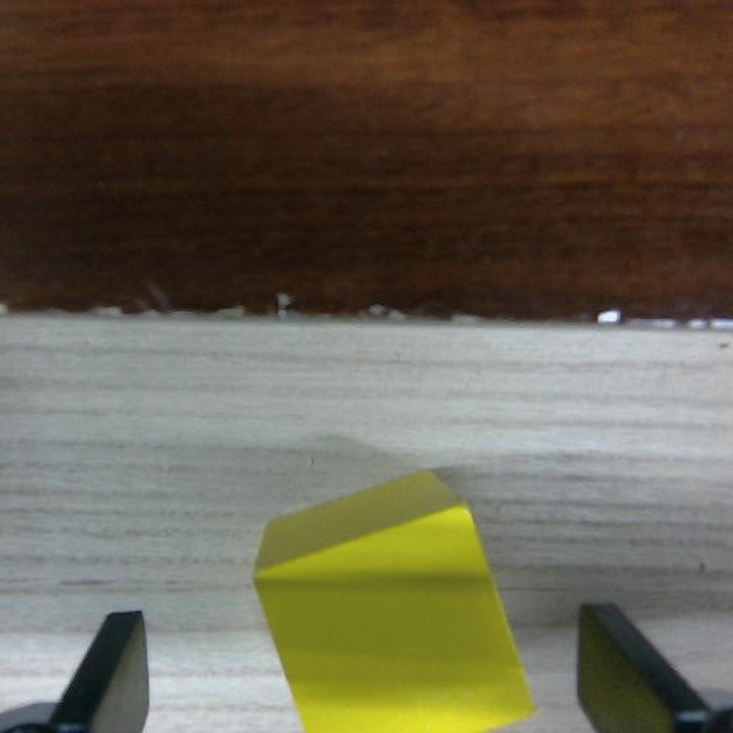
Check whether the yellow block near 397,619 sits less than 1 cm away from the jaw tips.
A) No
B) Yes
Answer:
A)
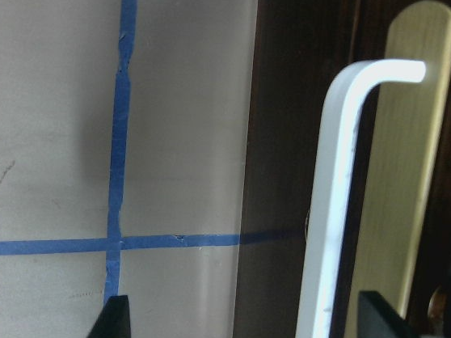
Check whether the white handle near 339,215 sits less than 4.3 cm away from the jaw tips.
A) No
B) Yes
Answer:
A)
